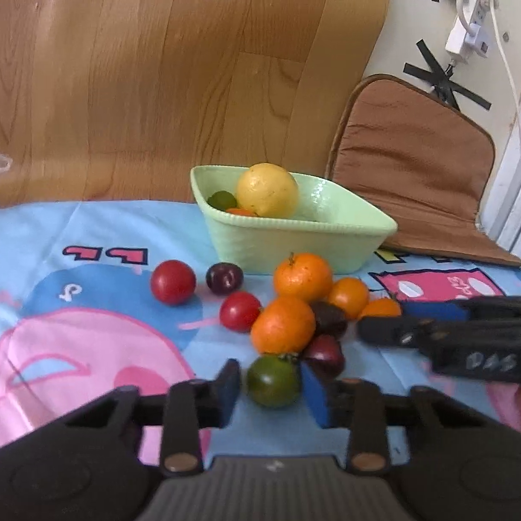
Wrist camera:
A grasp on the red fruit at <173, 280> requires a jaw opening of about 3.0 centimetres.
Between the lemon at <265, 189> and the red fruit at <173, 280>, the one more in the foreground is the red fruit.
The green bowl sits 22.8 centimetres from the camera.
